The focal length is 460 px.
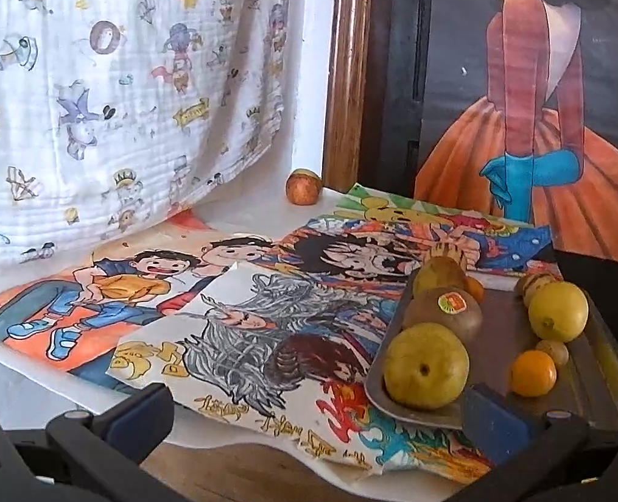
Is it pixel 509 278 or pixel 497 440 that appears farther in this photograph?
pixel 509 278

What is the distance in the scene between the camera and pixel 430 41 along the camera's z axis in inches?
38.24

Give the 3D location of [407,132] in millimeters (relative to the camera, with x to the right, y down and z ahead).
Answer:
(235, -288, 1051)

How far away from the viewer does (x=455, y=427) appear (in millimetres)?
227

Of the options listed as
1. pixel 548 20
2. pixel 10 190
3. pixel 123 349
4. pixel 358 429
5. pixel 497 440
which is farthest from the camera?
pixel 548 20

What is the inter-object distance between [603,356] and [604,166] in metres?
0.817

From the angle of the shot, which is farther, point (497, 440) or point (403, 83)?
point (403, 83)

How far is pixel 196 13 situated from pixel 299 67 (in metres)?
0.420

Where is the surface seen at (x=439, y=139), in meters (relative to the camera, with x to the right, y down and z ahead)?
(0.312, -0.269, 1.030)

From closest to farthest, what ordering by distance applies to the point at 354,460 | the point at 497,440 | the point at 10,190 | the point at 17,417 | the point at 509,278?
the point at 497,440 → the point at 354,460 → the point at 10,190 → the point at 17,417 → the point at 509,278

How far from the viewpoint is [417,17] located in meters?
0.964

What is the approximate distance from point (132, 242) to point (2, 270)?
17.7 centimetres

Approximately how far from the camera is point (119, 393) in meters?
0.240

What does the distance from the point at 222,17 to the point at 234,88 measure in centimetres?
12.6

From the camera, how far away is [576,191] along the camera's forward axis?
95.0cm

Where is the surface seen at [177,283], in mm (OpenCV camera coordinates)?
(-128, 31, 426)

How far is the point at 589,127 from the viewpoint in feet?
2.952

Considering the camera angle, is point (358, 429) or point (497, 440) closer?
point (497, 440)

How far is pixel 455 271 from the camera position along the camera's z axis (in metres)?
0.385

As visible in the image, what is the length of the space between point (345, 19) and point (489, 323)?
685mm

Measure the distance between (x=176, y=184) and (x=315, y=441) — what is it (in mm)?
391

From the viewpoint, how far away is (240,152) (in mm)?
657

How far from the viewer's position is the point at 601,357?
0.312 metres
